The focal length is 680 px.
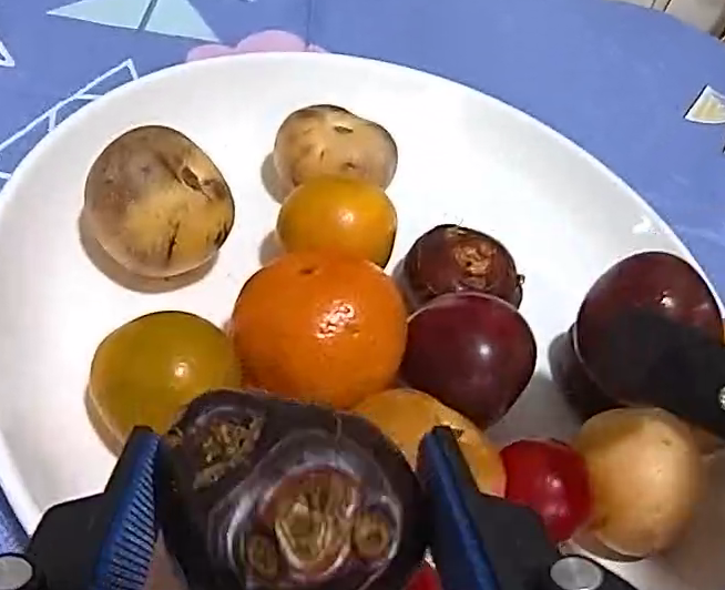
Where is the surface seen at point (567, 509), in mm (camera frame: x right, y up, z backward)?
(55, -56, -168)

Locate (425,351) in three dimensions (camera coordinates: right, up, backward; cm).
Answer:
(1.7, -1.5, -18.2)

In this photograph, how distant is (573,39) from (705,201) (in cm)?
16.2

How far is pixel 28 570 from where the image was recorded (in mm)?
74

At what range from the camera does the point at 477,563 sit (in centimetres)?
8.6

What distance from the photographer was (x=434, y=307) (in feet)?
0.620

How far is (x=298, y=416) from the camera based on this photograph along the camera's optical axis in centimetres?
10.8

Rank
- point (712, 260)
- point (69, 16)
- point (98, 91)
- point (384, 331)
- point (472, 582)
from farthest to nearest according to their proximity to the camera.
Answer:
point (712, 260) > point (69, 16) > point (98, 91) > point (384, 331) > point (472, 582)

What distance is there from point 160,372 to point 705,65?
1.776 feet

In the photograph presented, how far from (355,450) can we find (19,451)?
7.9cm

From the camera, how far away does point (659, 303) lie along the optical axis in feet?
0.501

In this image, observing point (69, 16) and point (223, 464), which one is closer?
point (223, 464)

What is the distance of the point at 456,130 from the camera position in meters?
0.281

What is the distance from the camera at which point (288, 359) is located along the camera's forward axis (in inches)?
6.48

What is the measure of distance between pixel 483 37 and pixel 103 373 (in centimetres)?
34.2

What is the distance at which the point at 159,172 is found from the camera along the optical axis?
0.606 feet

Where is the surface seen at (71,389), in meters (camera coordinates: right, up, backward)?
(-0.077, -0.026, -0.169)

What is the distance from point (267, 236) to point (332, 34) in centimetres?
16.5

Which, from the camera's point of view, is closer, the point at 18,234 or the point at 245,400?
the point at 245,400

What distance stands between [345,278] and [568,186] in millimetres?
145

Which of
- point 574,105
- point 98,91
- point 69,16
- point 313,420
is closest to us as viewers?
point 313,420

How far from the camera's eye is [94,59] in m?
0.282

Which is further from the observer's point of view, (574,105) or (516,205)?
(574,105)
